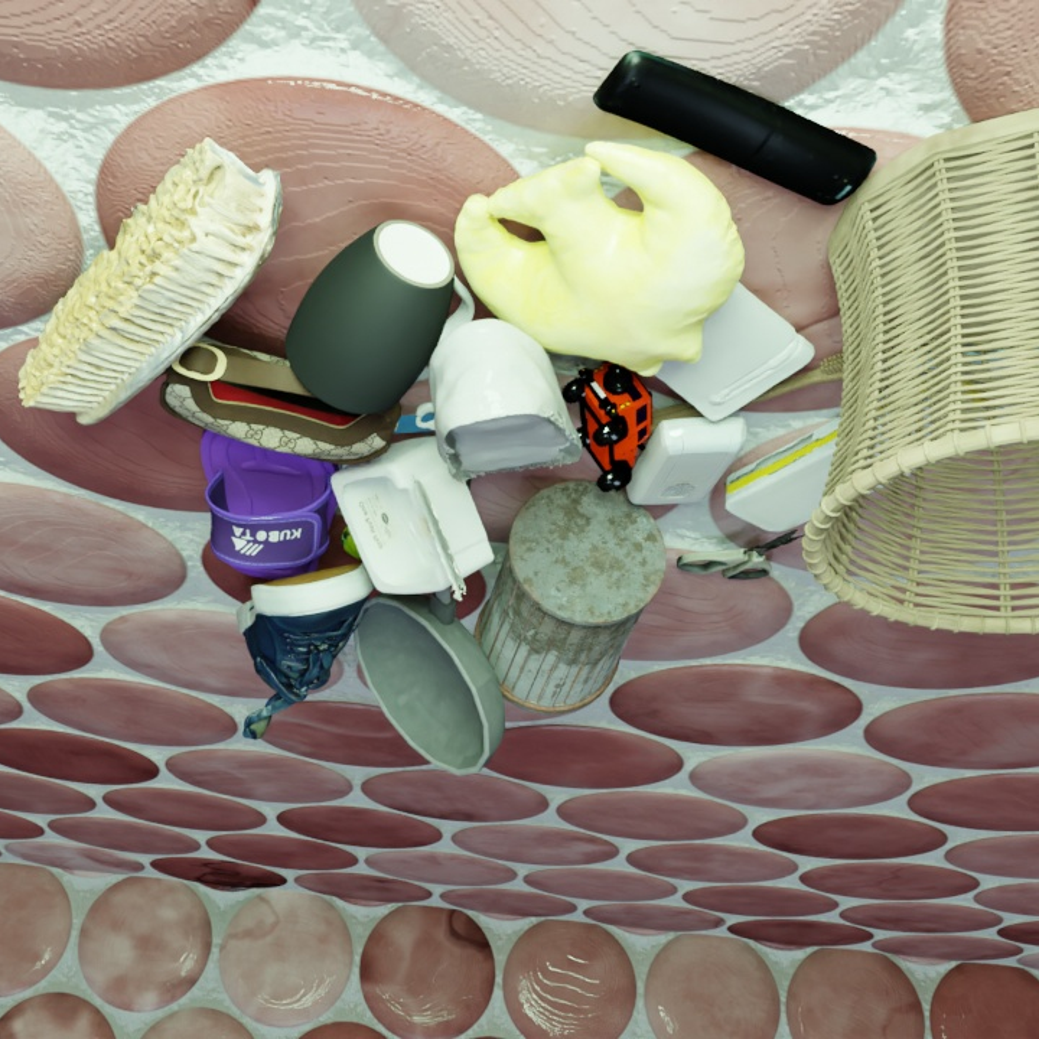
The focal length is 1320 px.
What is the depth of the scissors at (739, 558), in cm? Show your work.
Opposite edges: (676, 563), (802, 535)
Actual size across the line of sight ≈ 10.5 cm
Apparent size = √((802 − 676)² + (563 − 535)²) = 129 px
Depth = focal length × actual size ÷ apparent size = 1320 × 10.5 ÷ 129 = 107.4 cm
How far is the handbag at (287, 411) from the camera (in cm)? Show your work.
Opposite edges: (166, 373), (393, 441)
Actual size across the line of sight ≈ 15.6 cm
Apparent size = √((393 − 166)² + (441 − 373)²) = 237 px
Depth = focal length × actual size ÷ apparent size = 1320 × 15.6 ÷ 237 = 86.9 cm
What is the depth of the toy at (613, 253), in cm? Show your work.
Opposite edges: (456, 257), (744, 257)
Actual size across the line of sight ≈ 16.3 cm
Apparent size = 744 − 456 = 288 px
Depth = focal length × actual size ÷ apparent size = 1320 × 16.3 ÷ 288 = 74.7 cm
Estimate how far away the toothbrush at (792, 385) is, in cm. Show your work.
Opposite edges: (657, 419), (843, 365)
Actual size across the line of sight ≈ 13.0 cm
Apparent size = √((843 − 657)² + (419 − 365)²) = 194 px
Depth = focal length × actual size ÷ apparent size = 1320 × 13.0 ÷ 194 = 88.5 cm
